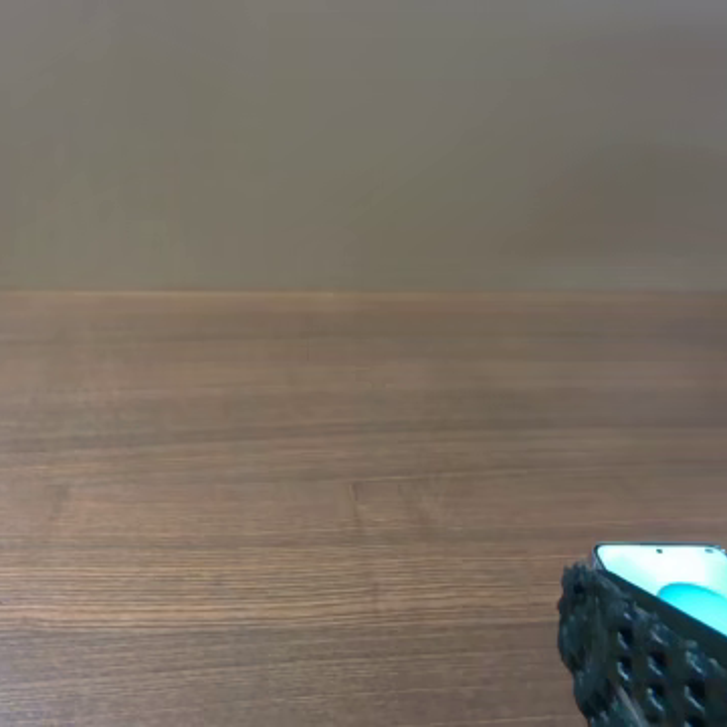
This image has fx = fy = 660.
Input: Looking at the gripper, is the phone off to its left or its right? Use a full sentence.
Output: In the photo, the phone is found to the right of the gripper.
Input: Going 20 cm along the direction the fingers point: short of the phone still? Yes or no?
Output: No.
